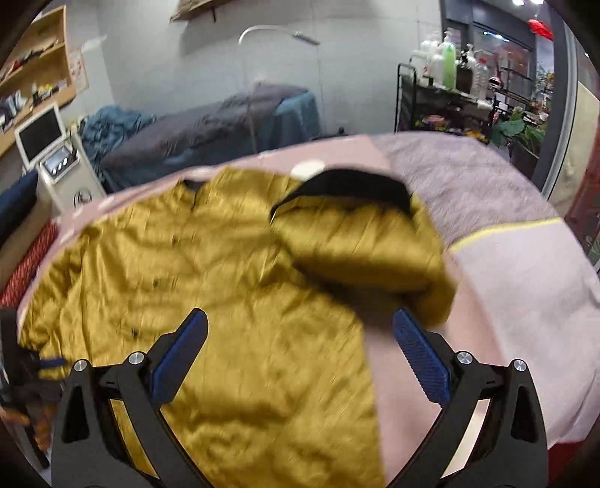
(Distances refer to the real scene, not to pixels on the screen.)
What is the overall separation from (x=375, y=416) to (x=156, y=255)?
1.259ft

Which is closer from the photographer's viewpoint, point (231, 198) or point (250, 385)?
point (250, 385)

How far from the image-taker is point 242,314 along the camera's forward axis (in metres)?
0.238

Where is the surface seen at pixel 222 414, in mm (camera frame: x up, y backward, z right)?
(-158, -163, -71)

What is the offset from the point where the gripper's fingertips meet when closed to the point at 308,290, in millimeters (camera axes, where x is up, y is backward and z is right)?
(-12, -110, 9)

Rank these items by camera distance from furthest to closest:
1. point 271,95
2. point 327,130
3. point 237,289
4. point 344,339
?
point 327,130 → point 271,95 → point 237,289 → point 344,339

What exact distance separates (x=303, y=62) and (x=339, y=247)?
56.43 inches

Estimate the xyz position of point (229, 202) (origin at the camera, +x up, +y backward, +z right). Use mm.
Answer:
(72, -382, -120)

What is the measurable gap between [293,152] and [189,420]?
0.560 meters

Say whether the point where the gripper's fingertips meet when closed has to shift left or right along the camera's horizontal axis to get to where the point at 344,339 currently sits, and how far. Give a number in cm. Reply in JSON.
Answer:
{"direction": "right", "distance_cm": 4.1}

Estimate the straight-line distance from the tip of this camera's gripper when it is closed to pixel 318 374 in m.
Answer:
0.092

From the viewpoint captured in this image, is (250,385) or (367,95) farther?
(367,95)

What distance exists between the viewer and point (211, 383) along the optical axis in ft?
0.607

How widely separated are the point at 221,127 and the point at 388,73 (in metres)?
0.984

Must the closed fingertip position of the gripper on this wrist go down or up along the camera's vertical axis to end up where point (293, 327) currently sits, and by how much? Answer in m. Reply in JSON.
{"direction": "down", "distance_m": 0.045}

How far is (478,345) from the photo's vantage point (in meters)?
0.158

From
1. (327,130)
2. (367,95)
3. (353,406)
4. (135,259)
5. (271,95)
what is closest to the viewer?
(353,406)

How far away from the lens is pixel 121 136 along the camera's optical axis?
4.205ft

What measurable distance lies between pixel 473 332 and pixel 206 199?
1.545 feet

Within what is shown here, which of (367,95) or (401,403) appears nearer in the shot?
(401,403)

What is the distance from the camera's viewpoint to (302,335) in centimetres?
20.6

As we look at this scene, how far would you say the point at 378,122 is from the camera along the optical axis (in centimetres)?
123.9

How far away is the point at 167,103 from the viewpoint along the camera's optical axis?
5.031 feet

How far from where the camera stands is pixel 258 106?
2.686 feet

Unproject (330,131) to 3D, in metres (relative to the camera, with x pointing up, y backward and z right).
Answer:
(0.744, -1.405, 0.209)

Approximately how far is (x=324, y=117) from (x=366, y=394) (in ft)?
4.988

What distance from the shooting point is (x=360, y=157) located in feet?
1.459
